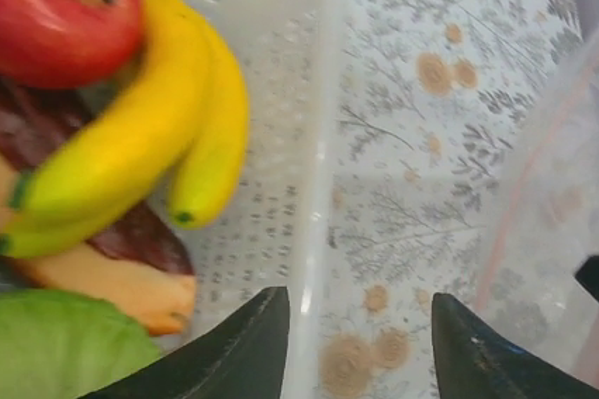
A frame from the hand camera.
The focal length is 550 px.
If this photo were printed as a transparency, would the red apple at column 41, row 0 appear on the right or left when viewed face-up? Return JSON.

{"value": "left"}

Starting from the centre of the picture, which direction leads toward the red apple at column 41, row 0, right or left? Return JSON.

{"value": "left"}

